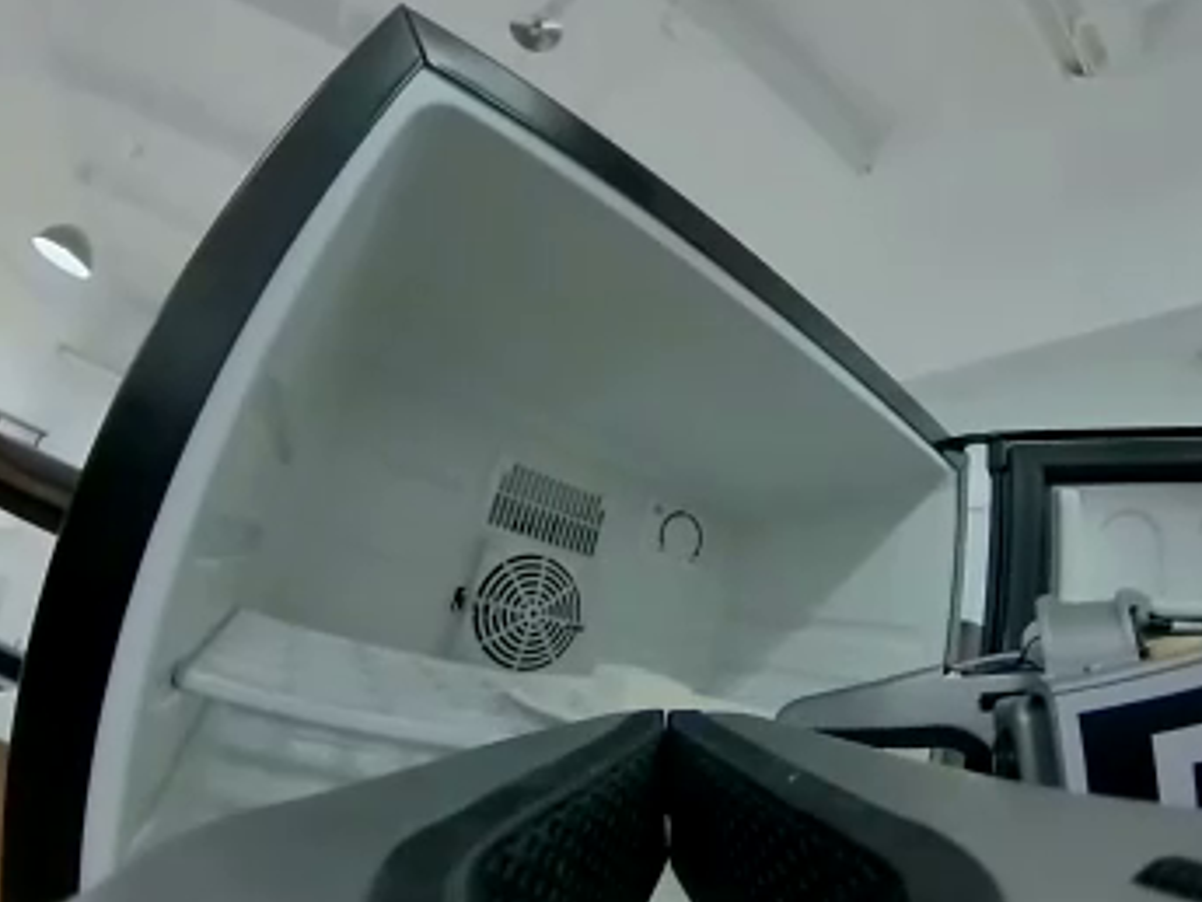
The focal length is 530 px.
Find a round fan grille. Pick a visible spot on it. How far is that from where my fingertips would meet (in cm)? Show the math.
Where the fingertips would meet: at (701, 705), depth ≈ 11.0 cm
Round fan grille: at (525, 610), depth ≈ 35.8 cm
Ahead = object depth - fingertip depth = 35.8 - 11.0 = 24.8 cm
Right of the fingertips ≈ -10.6 cm
Down from the fingertips ≈ 5.1 cm
Total distance = sqrt(ahead^2 + right^2 + down^2) = sqrt(24.8^2 + (-10.6)^2 + 5.1^2) = 27.4 cm
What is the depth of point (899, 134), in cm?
315.7
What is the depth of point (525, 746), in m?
0.086
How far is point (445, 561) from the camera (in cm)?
33.1
